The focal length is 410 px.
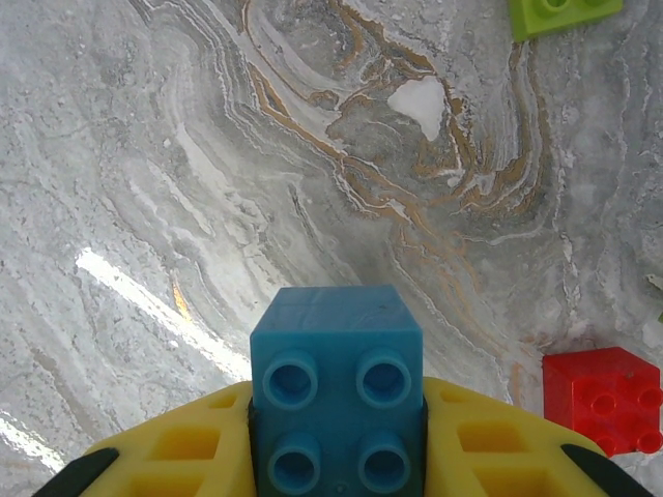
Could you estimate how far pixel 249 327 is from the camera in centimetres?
15.1

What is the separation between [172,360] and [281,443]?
0.310 feet

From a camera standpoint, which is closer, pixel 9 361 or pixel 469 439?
pixel 469 439

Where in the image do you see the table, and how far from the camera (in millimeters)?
(207, 155), 141 millimeters

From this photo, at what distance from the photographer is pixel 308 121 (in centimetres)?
14.1

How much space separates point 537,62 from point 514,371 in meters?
0.115

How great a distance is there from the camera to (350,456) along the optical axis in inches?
2.98

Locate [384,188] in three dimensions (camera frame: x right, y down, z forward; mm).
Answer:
(19, -21, 145)

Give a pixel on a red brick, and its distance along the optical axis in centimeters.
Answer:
(609, 399), 13.9 centimeters

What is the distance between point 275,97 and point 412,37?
5.1 centimetres

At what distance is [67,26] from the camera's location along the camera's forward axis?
133 millimetres

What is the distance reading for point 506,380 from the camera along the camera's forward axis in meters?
0.158

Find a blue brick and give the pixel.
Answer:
(337,393)

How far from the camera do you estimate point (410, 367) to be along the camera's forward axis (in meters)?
0.075

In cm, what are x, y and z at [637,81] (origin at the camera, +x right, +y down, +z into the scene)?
(10.8, -5.9, 14.2)

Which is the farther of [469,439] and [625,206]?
[625,206]

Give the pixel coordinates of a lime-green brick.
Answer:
(559, 12)

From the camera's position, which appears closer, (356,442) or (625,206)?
(356,442)

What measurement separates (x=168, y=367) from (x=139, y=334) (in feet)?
0.053

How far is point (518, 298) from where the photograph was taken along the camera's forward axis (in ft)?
0.502

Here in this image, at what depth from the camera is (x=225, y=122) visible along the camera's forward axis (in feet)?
0.458
